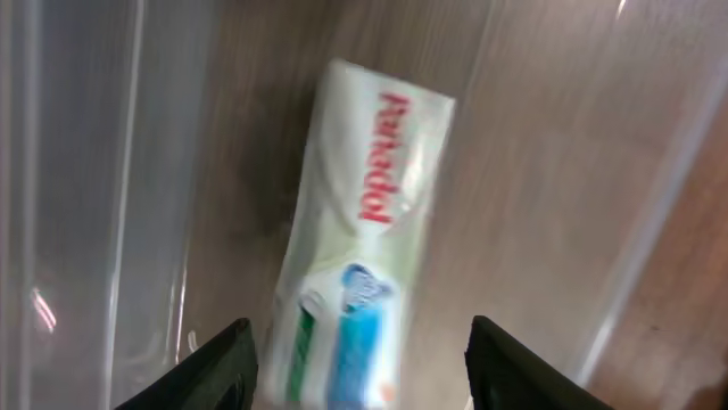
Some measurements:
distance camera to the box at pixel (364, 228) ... 14.0cm
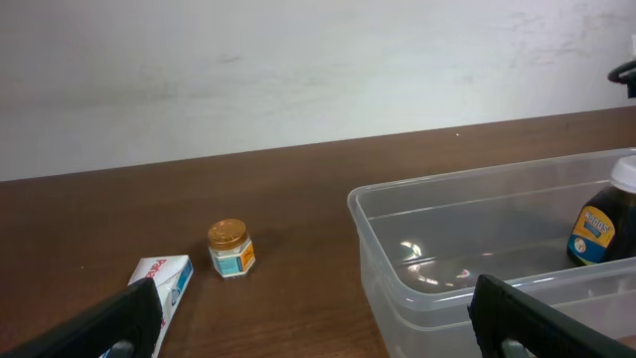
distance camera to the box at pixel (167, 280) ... 28.8cm
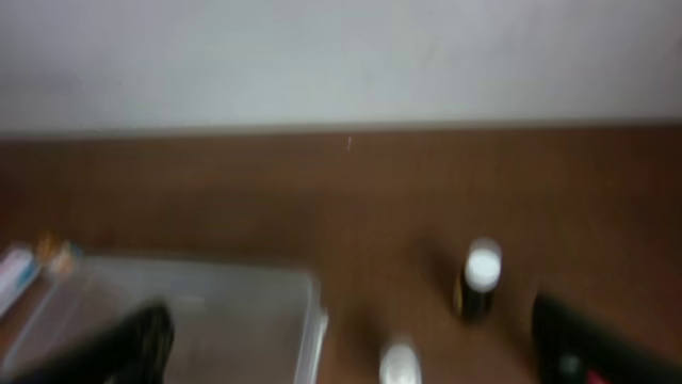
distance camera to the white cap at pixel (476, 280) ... 32.6cm
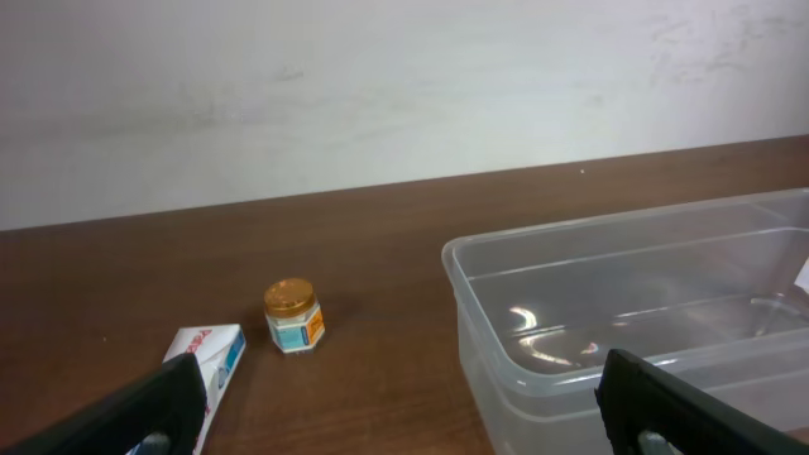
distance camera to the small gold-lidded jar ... 31.8cm
